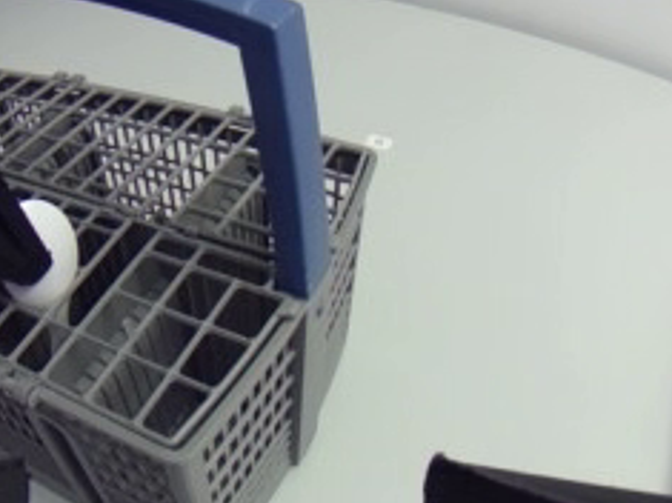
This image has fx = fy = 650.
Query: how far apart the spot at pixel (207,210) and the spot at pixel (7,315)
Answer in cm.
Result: 7.8
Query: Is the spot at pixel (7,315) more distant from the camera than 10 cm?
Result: yes
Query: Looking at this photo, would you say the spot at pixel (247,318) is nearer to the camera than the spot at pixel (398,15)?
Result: yes
